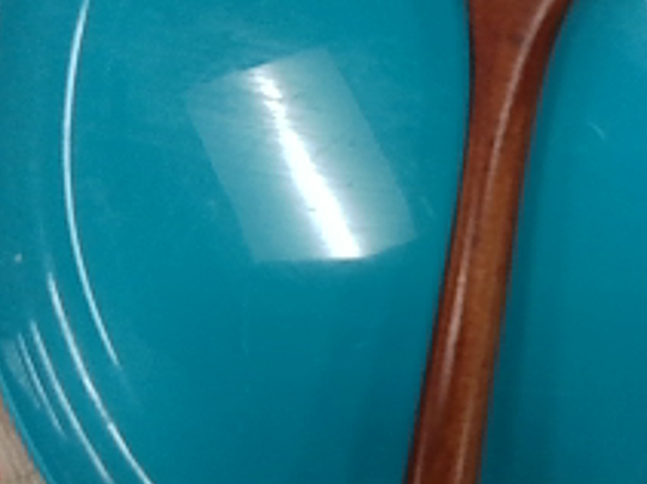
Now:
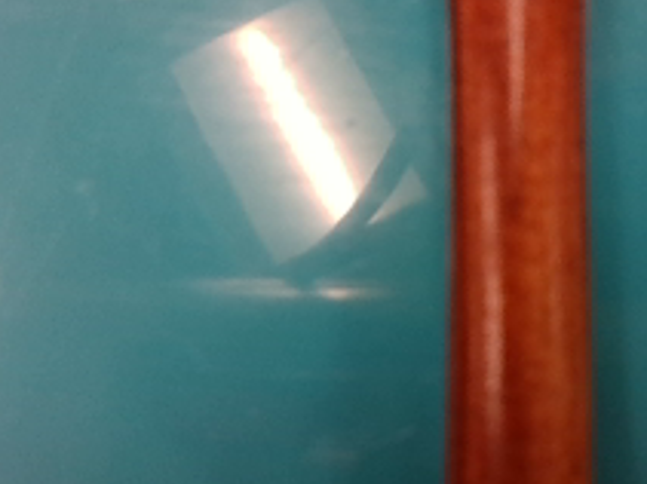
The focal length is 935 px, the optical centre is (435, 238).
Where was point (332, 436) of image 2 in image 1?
[326, 340]
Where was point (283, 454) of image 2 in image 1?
[300, 347]
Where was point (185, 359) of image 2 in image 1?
[255, 294]
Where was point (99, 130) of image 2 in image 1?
[223, 174]
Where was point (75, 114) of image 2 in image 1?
[211, 165]
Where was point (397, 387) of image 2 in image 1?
[361, 318]
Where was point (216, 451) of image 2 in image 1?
[266, 343]
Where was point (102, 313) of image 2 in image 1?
[215, 267]
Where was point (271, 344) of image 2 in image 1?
[299, 291]
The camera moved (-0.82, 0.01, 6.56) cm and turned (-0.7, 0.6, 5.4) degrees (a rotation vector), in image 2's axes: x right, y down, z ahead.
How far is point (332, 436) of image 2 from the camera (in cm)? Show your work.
Match in image 1: (326, 340)
Lens distortion: small
With the camera's turn undone = (326, 340) rotated by (0.7, -0.6, -5.4) degrees = (326, 339)
Shift in y = 339 - 436 = -97 px
Pixels from centre = 339 - 238 = 101 px
Depth = (focal length * move down - pixels from centre * move ahead) / shift = (935 * 0.01 - 101 * 6.56) / (-97) = (9.35 - 662.56) / (-97) = -653.21 / (-97) = 6.7 cm
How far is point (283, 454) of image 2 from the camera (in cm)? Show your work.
Match in image 1: (300, 347)
Lens distortion: small
With the camera's turn undone = (300, 347) rotated by (0.7, -0.6, -5.4) degrees = (301, 348)
Shift in y = 348 - 454 = -106 px
Pixels from centre = 348 - 238 = 110 px
Depth = (focal length * move down - pixels from centre * move ahead) / shift = (935 * 0.01 - 110 * 6.56) / (-106) = (9.35 - 721.6) / (-106) = -712.25 / (-106) = 6.7 cm
